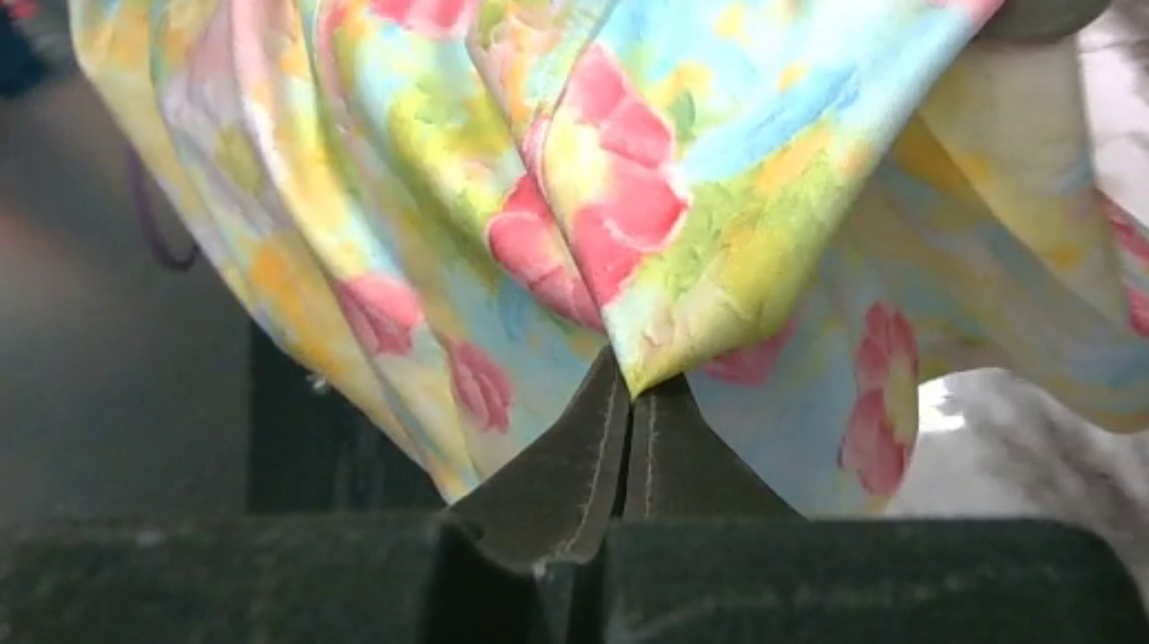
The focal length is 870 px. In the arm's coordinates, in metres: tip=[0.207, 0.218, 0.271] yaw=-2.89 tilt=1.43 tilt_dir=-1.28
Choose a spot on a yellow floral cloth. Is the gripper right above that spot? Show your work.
Yellow floral cloth: at (477, 158)
Spot straight below the gripper: (641, 367)
Error right in the image ≈ -0.031 m
Error up in the image ≈ 0.045 m
Image right, in the arm's axes = (cos(yaw), sin(yaw)) = (cos(-2.89), sin(-2.89)) = (-0.969, -0.249)
Image up, in the arm's axes = (-sin(yaw), cos(yaw)) = (0.249, -0.969)
Move = error right × image right + error up × image up = -0.031 × (-0.969, -0.249) + 0.045 × (0.249, -0.969) = (0.041, -0.036) m
Goal = tip + move = (0.207, 0.218) + (0.041, -0.036) = (0.248, 0.182) m
Length of the move = √(0.041² + (-0.036)²) = 0.055 m
Lined up (within 0.02 m)? 0.055 ≥ 0.02, so no
